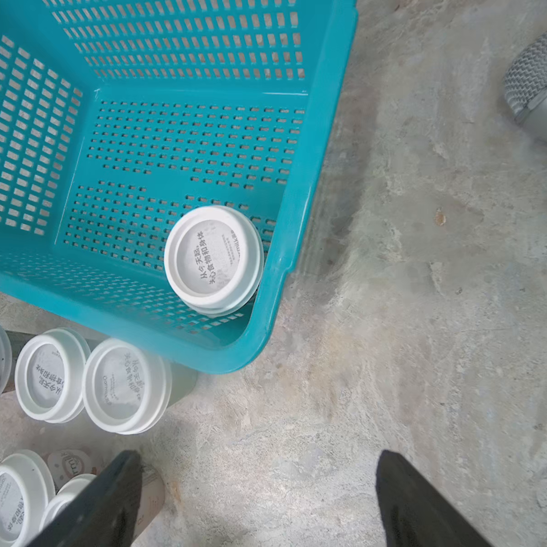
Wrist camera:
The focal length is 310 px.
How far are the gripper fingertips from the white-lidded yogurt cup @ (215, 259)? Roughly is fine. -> about 145 millimeters
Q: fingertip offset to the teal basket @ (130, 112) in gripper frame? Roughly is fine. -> left: 151 millimeters; up: 99 millimeters; forward: 337 millimeters
